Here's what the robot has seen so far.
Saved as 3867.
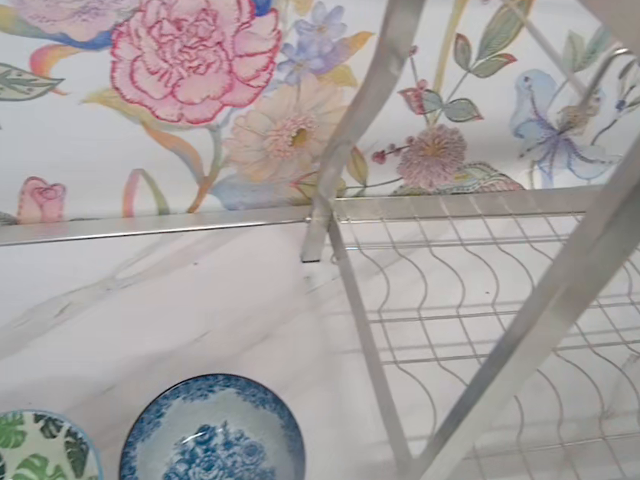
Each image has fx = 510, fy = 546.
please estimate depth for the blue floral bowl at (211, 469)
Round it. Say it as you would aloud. thirty-five centimetres
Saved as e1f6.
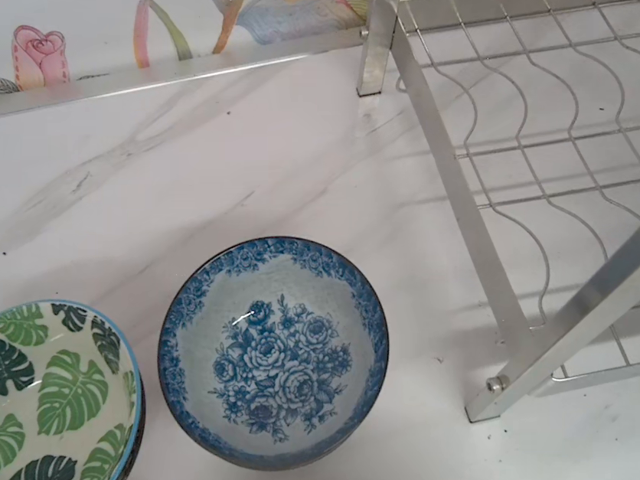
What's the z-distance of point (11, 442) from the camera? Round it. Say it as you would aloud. twenty-seven centimetres
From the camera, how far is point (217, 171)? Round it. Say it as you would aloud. forty centimetres
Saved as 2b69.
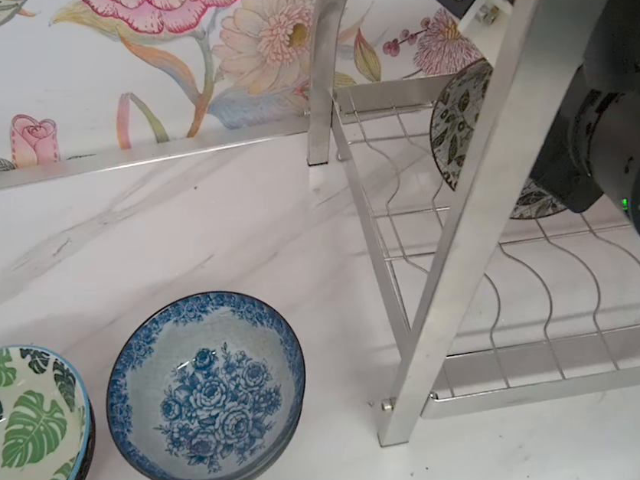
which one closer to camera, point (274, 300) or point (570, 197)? point (570, 197)
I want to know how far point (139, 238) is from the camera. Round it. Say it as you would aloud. forty-four centimetres
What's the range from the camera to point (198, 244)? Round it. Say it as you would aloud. forty-four centimetres
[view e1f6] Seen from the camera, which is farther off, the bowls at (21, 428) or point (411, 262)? point (411, 262)
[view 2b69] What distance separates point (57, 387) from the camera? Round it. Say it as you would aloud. thirty-one centimetres
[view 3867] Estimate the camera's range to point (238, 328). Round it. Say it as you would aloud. forty-seven centimetres
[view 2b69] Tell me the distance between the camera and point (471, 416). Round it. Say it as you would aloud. thirty-six centimetres
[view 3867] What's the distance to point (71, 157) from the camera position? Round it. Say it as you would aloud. fifty centimetres
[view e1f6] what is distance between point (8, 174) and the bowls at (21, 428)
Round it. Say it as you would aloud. twenty centimetres
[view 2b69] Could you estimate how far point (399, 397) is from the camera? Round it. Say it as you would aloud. twenty-nine centimetres
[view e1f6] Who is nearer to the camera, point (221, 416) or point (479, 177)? point (221, 416)
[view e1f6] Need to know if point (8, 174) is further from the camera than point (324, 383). yes
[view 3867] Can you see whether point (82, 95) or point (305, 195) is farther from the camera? point (305, 195)
